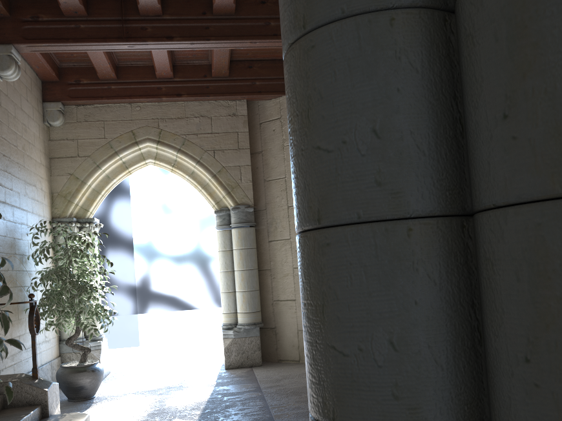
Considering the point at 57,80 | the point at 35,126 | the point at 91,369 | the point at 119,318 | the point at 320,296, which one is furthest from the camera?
the point at 119,318

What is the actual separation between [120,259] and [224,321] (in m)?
2.30

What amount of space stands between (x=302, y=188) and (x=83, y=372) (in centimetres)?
478

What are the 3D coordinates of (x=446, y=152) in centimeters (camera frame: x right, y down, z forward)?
(18, -6, 63)

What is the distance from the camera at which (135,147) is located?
6.24m

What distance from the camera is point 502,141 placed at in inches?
21.8

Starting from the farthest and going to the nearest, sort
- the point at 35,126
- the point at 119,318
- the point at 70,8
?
the point at 119,318
the point at 35,126
the point at 70,8

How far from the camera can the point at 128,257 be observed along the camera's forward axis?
7.91 metres

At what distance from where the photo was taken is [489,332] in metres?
0.58

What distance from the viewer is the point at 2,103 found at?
4.79 metres

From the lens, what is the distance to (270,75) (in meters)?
6.37

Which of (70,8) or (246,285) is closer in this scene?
(70,8)

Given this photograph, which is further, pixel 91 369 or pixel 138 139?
pixel 138 139

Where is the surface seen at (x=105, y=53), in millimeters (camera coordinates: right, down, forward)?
(-1648, -1467, 5500)

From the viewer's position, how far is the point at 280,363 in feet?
20.3

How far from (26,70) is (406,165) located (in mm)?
5685

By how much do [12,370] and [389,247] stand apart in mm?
4623

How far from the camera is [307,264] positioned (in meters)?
0.69

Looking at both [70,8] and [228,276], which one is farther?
[228,276]

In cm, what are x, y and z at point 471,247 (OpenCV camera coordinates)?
(21, 4, 63)

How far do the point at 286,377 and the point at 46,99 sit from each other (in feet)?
12.3

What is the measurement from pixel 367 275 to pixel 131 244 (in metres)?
7.64

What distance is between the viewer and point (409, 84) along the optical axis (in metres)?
0.63
